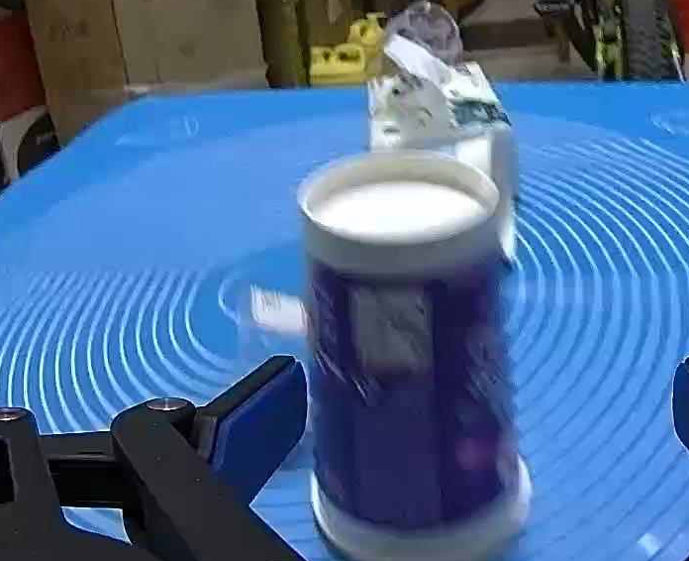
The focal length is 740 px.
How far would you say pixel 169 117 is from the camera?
71.2cm

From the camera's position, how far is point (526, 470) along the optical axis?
0.254 metres

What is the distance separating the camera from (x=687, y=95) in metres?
0.567

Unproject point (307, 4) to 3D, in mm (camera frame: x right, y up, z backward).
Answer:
(-106, 651, -1691)

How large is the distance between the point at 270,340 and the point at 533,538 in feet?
0.405

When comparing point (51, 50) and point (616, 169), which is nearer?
point (616, 169)

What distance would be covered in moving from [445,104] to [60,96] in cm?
102.2

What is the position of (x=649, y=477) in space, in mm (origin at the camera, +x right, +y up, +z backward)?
(111, -76, -255)

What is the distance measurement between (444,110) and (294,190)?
13.2cm

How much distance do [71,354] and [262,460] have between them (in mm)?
304

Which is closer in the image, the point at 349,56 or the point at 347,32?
the point at 349,56

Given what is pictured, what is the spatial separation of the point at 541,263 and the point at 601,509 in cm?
17.3

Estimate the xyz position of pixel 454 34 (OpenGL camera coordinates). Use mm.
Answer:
(293, 679, -1955)

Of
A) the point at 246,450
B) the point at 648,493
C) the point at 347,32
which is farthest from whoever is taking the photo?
the point at 347,32

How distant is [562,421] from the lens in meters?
0.290

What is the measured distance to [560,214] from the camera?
0.432m

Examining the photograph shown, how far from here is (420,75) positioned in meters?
0.456

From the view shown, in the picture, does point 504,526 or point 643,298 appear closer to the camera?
point 504,526

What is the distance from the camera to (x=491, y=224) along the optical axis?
20.5 centimetres

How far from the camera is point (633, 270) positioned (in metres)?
0.369

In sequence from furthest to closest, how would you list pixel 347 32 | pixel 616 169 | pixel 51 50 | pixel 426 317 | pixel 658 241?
pixel 347 32, pixel 51 50, pixel 616 169, pixel 658 241, pixel 426 317

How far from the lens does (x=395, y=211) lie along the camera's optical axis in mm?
206

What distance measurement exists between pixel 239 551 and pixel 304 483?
22.8 centimetres
